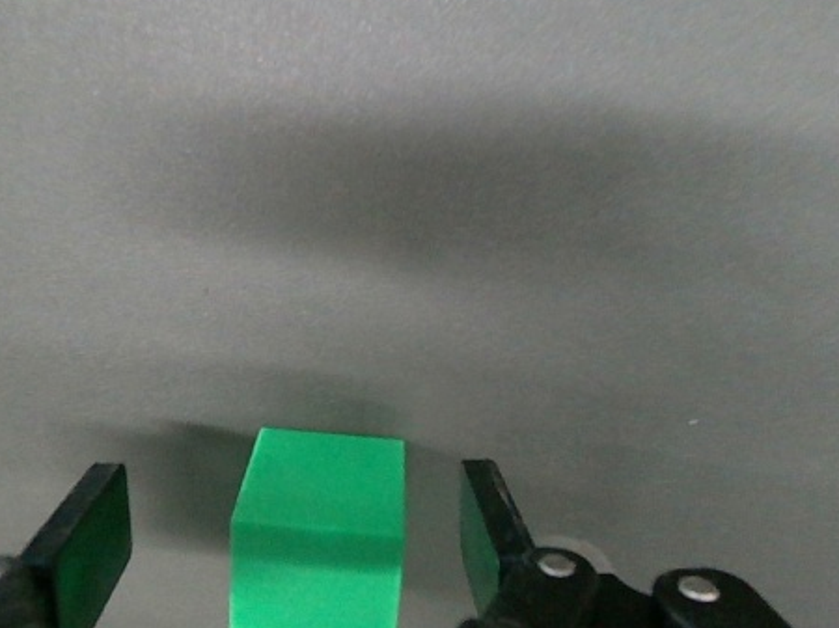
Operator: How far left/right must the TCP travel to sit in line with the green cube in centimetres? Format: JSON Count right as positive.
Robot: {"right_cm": 0.6}
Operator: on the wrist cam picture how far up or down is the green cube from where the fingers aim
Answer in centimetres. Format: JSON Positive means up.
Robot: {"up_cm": 1.0}
